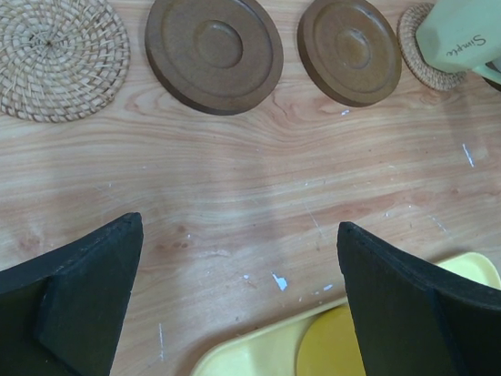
How much does the wrist need to advance for the fingertips to be even with the large woven coaster at (x=37, y=45)?
a. 129 mm
b. 83 mm
a
What lateral correction lines the TCP up with the large woven coaster at (x=37, y=45)?
a. 134 mm to the right
b. 134 mm to the left
b
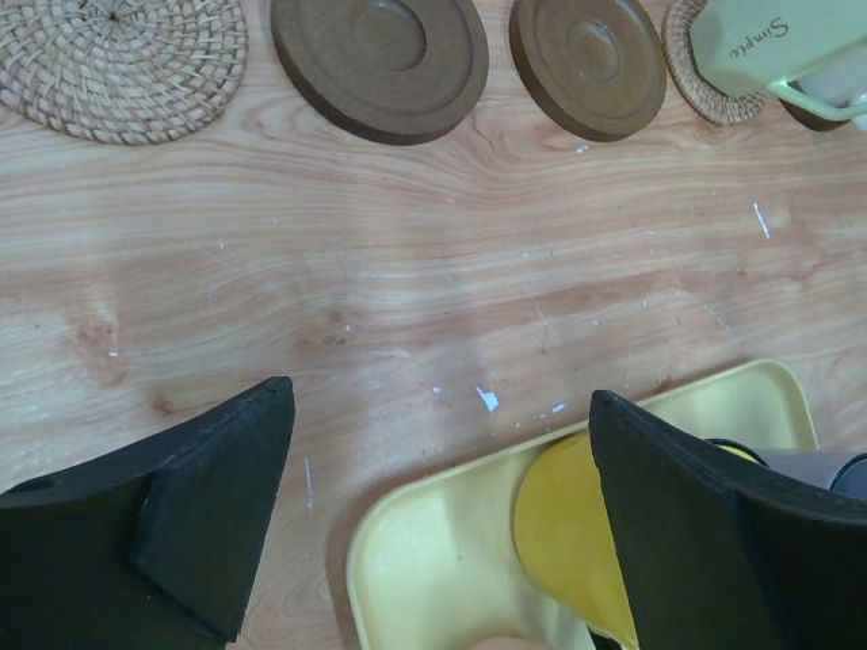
How much does the wrist need to advance for the fingertips to be even with the small woven coaster at (x=721, y=109)?
a. 588 mm
b. 269 mm
b
What lateral correction lines the TCP up with the large woven coaster at (x=106, y=71)?
a. 136 mm to the right
b. 136 mm to the left
b
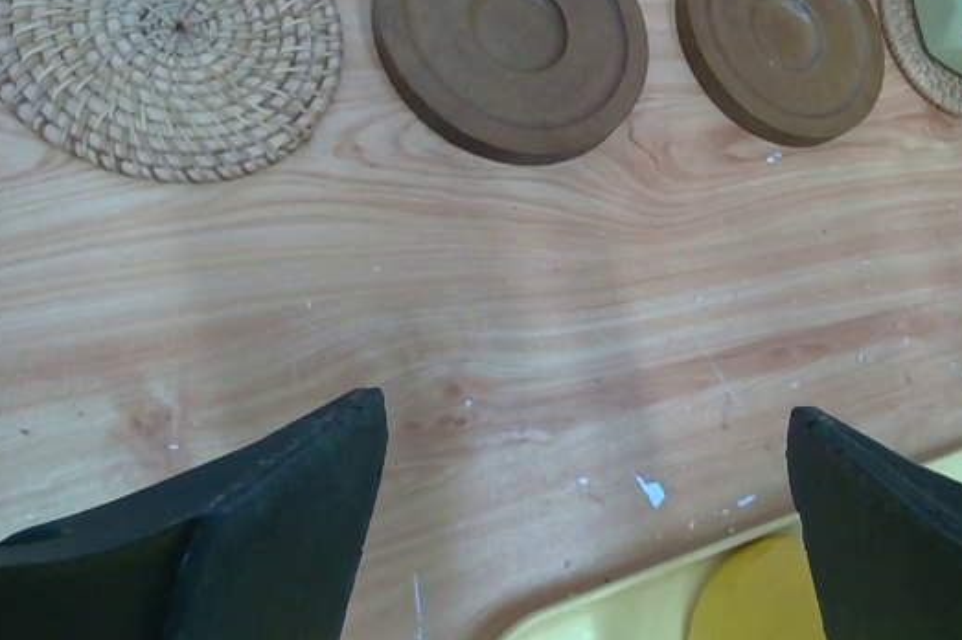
How much does the wrist need to advance for the fingertips to be even with the large woven coaster at (x=164, y=34)?
a. 297 mm
b. 137 mm
b
What lateral correction lines the TCP up with the large woven coaster at (x=164, y=34)?
a. 141 mm to the left
b. 141 mm to the right
a
